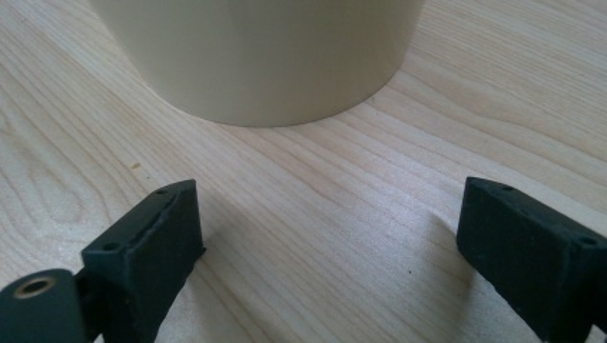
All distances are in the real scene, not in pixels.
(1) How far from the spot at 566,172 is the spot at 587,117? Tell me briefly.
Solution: About 31 mm apart.
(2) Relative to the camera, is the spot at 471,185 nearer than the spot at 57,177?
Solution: Yes.
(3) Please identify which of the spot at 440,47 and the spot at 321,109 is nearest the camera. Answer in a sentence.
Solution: I'd say the spot at 321,109.
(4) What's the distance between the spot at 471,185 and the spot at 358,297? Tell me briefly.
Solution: 45 mm
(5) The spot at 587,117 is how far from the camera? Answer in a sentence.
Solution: I'd say 124 mm.
